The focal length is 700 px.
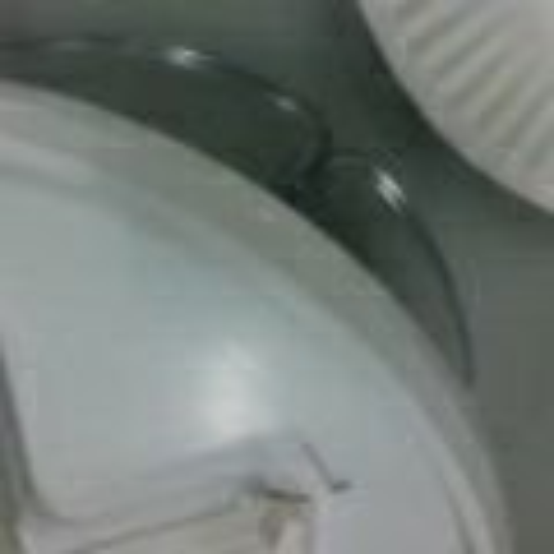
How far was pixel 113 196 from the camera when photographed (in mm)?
137

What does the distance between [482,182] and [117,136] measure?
0.129 metres

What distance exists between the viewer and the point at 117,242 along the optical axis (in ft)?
0.491

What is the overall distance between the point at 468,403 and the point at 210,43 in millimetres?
132

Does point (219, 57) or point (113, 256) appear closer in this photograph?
point (113, 256)

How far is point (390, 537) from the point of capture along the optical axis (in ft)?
0.569

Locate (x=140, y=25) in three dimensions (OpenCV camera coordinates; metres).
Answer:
(-0.048, -0.083, 0.214)

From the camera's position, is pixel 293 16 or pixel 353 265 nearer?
pixel 353 265

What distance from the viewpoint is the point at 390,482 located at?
168 mm

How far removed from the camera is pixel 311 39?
211mm

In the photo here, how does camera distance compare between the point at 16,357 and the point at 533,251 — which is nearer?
the point at 16,357

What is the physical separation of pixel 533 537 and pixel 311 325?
0.187 m

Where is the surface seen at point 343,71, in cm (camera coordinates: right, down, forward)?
(1.4, -6.9, 21.3)

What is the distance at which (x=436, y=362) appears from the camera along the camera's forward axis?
6.20 inches

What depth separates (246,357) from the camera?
6.28 inches

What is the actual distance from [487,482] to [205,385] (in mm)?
69

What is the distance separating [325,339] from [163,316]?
0.038 m

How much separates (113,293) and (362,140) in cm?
10.1

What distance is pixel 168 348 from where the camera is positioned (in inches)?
6.36

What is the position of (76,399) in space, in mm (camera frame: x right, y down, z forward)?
(-55, 25, 173)

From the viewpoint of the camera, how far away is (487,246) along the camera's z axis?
237 mm
